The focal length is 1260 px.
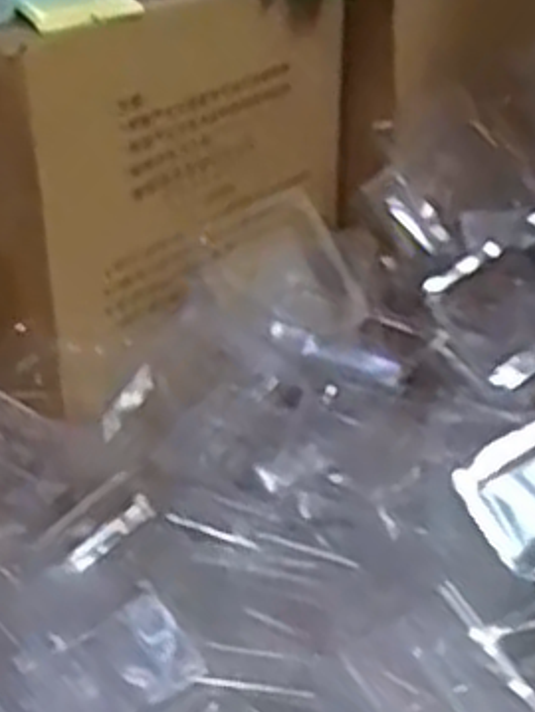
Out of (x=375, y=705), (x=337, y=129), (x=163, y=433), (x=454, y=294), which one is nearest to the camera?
(x=375, y=705)

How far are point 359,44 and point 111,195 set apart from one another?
0.766 feet

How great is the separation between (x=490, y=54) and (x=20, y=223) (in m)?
0.399

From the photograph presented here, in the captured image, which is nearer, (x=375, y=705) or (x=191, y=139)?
(x=375, y=705)

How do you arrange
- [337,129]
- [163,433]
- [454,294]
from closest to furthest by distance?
[163,433] < [454,294] < [337,129]

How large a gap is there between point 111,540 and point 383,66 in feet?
1.228

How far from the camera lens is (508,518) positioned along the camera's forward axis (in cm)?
64.8

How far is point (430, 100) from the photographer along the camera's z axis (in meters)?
0.835

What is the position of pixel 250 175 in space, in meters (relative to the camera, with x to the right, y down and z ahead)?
(-0.011, -0.105, 0.762)

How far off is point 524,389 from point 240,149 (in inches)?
8.37

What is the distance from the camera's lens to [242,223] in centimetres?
75.8

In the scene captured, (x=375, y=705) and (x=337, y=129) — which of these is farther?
(x=337, y=129)

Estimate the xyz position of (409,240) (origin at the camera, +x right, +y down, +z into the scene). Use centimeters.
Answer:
(8.7, -7.0, 81.3)

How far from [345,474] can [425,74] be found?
0.298 metres

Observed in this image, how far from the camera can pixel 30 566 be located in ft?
1.886

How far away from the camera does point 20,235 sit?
2.046ft

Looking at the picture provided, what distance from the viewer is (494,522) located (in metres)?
0.646

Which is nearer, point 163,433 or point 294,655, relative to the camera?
point 294,655

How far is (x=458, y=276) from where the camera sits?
0.704m

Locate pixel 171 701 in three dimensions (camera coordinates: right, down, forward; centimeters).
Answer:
(-4.2, 15.0, 53.6)

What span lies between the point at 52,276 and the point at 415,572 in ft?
0.758

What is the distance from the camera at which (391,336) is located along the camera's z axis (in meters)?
0.712

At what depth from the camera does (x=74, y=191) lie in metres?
0.630
